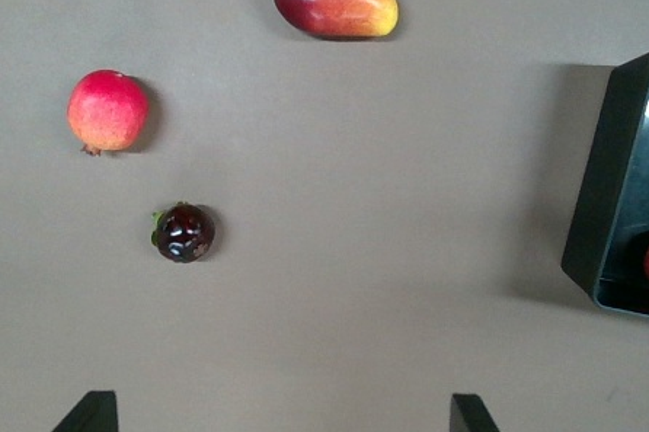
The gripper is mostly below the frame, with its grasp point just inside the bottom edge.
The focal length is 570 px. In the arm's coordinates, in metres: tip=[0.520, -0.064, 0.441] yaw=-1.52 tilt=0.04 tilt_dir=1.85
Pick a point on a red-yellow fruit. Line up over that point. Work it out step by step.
Red-yellow fruit: at (325, 0)
Where the gripper would land: (325, 227)
Error right in the image ≈ 0.004 m
Error up in the image ≈ 0.220 m
Image right, in the arm's axes = (cos(yaw), sin(yaw)) = (cos(-1.52), sin(-1.52)) = (0.051, -0.999)
Image up, in the arm's axes = (-sin(yaw), cos(yaw)) = (0.999, 0.051)
Move = error right · image right + error up · image up = 0.004 · (0.051, -0.999) + 0.220 · (0.999, 0.051) = (0.220, 0.007) m
Target = tip + move = (0.520, -0.064) + (0.220, 0.007) = (0.740, -0.057) m
Length of the move = √(0.220² + 0.007²) = 0.220 m
Lined up already (within 0.02 m)? 0.220 ≥ 0.02, so no
